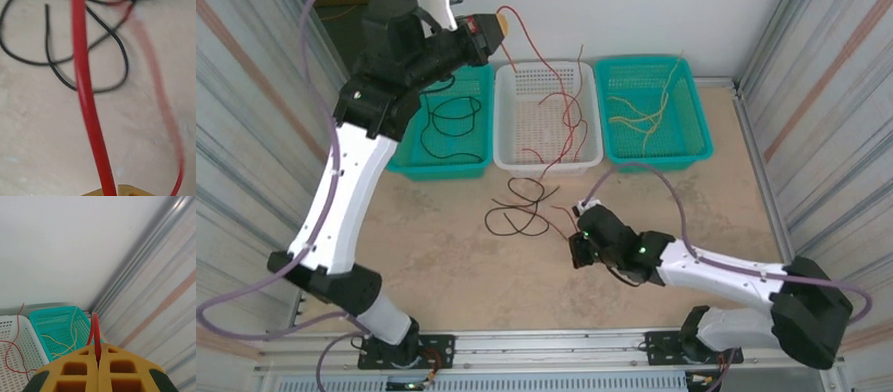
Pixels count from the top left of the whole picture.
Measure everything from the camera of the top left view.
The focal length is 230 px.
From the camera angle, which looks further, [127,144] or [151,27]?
[151,27]

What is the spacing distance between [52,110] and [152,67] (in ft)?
0.30

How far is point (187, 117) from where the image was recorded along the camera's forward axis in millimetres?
171

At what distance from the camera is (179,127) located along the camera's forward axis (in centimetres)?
17.0

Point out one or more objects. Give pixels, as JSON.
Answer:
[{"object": "red strand", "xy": [89, 120]}]

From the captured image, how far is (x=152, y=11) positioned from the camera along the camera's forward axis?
0.20 meters

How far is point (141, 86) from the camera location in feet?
0.62

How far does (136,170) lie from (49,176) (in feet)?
0.24

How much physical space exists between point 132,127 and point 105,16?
0.11 m

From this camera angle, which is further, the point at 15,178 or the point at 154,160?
the point at 15,178

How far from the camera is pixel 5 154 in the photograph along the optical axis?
0.21 metres

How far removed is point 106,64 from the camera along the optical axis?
204 millimetres

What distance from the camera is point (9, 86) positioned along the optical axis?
22.8 cm

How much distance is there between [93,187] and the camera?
0.583ft

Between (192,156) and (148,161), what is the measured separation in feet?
0.10

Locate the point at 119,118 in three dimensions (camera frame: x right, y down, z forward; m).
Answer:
(0.018, 0.017, 0.187)

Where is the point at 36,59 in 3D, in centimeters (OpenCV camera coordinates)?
(-5.7, -3.6, 22.7)

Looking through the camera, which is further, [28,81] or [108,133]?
[28,81]
